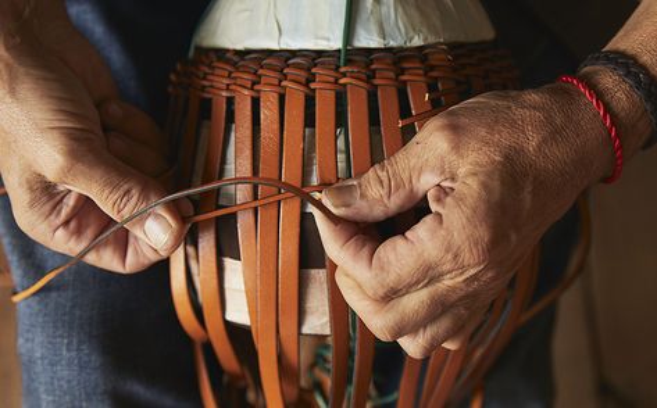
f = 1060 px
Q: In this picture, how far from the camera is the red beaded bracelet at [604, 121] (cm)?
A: About 59.4 cm
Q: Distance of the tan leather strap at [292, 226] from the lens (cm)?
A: About 58.7 cm
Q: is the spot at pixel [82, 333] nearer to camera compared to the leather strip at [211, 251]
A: No
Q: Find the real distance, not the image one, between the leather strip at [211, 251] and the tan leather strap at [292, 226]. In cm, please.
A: About 5.6 cm
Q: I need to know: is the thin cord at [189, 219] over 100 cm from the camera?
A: No
